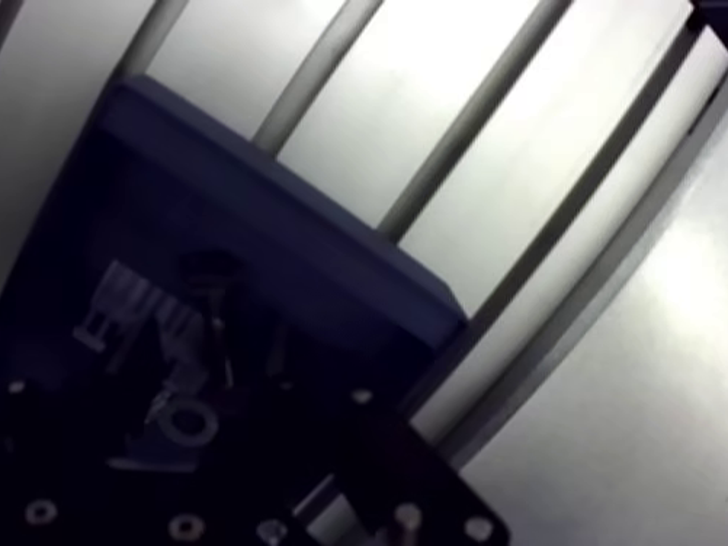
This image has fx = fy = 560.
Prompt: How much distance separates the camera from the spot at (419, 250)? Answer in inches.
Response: It's about 7.4 in away.

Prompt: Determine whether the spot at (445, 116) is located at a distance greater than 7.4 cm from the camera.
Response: yes

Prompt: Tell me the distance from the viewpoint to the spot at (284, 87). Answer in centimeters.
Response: It's roughly 16.2 cm from the lens.

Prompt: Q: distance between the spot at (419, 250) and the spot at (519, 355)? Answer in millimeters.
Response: About 64 mm apart.

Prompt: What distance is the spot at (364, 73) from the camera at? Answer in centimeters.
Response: Maybe 16.4 cm.

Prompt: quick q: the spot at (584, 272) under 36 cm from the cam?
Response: yes

